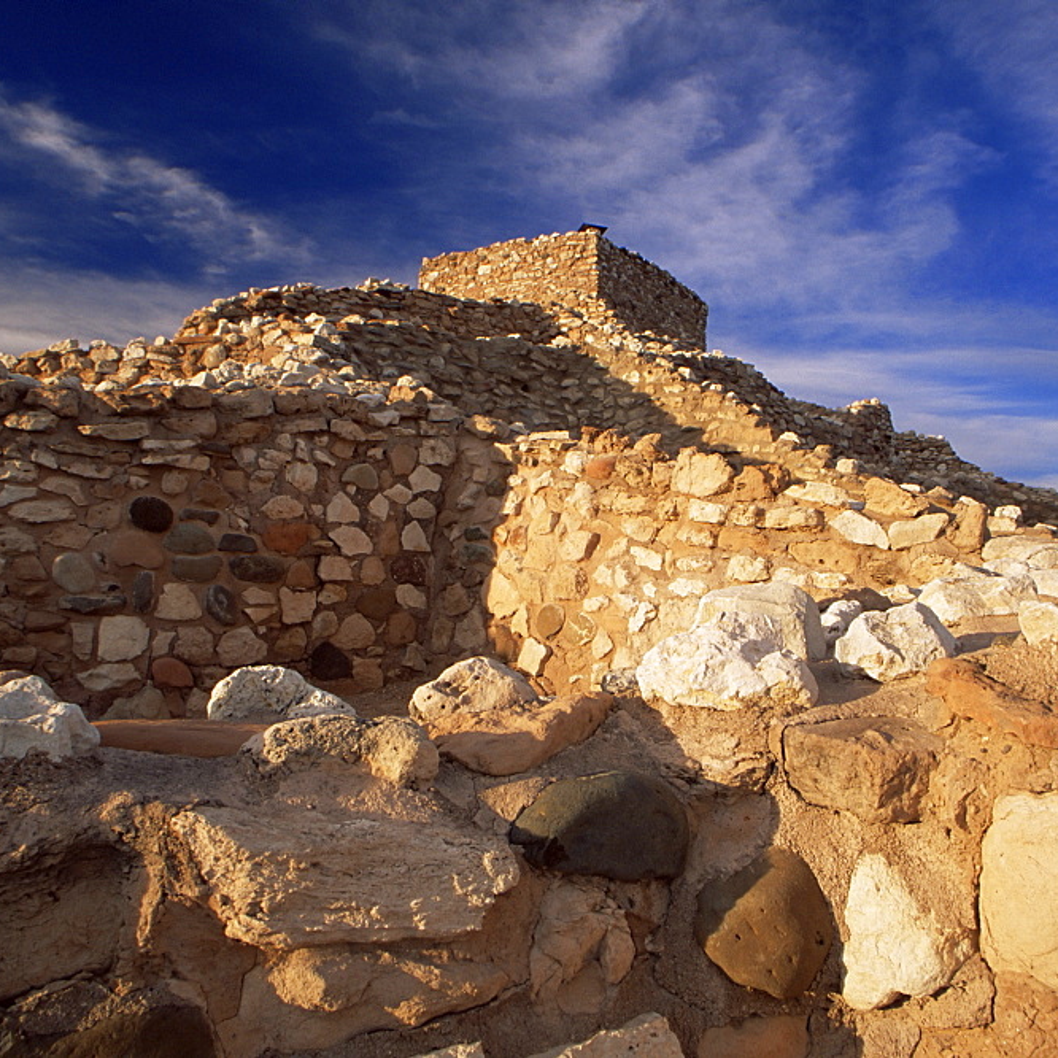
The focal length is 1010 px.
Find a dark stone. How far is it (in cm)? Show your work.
Location: (606, 828)
Edges: (512, 826), (688, 830)
Apparent size = sqrt((688 - 512)^2 + (830 - 826)^2) = 176 px
Actual size ≈ 24.9 cm
Distance = focal length * actual size / apparent size = 1010 * 24.9 / 176 = 142.9 cm
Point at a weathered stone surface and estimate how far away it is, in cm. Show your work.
Location: (342, 877)
Edges: (196, 864), (510, 887)
Apparent size = sqrt((510 - 196)^2 + (887 - 864)^2) = 315 px
Actual size ≈ 38.3 cm
Distance = focal length * actual size / apparent size = 1010 * 38.3 / 315 = 122.8 cm
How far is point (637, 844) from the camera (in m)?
1.427
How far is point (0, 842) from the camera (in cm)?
114.0
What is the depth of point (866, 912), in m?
1.380
